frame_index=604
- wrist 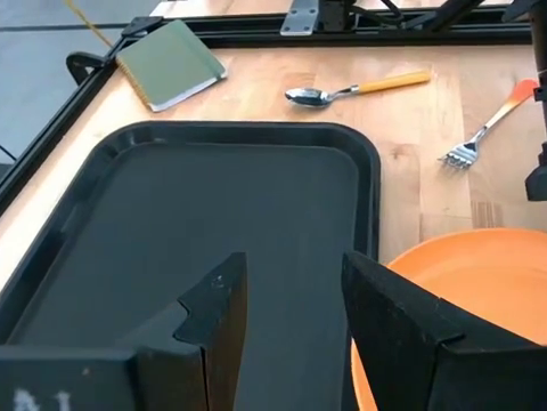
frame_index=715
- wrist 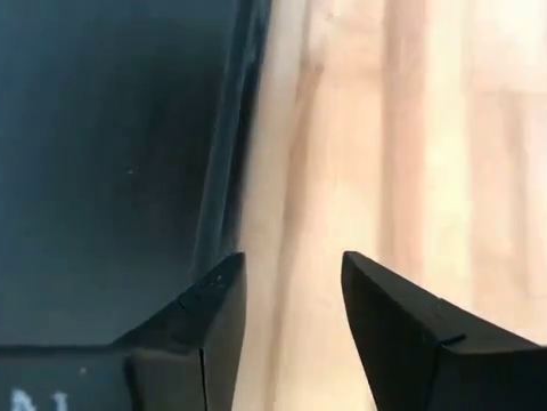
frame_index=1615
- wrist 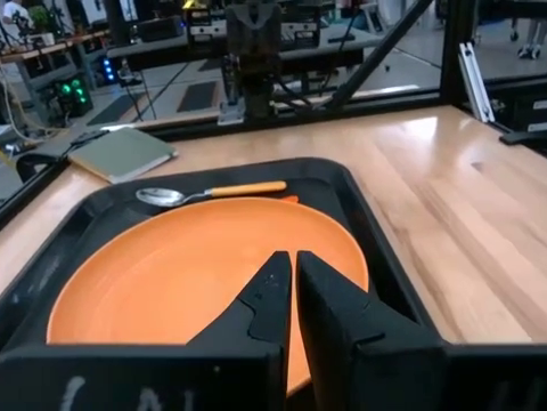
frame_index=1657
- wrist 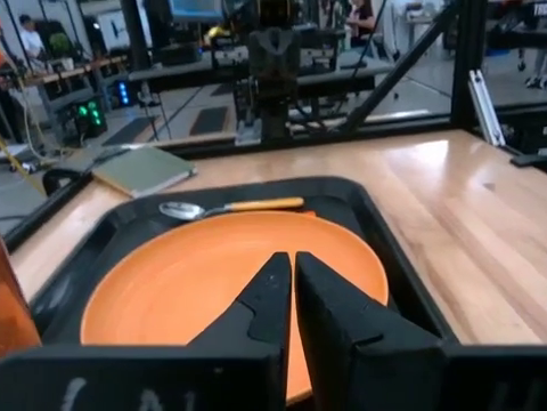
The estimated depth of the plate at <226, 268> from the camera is 374 millimeters.
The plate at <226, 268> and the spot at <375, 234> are 158 millimeters apart.
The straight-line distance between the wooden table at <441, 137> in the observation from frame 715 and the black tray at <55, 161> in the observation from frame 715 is 199 millimeters.
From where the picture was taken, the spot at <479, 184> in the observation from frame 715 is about 187 millimeters away.
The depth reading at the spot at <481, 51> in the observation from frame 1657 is 654 millimeters.
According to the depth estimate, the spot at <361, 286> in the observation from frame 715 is 89 millimeters from the camera.
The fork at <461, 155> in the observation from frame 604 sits 393 millimeters from the camera.
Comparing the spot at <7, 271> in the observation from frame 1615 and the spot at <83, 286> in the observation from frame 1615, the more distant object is the spot at <7, 271> in the observation from frame 1615.
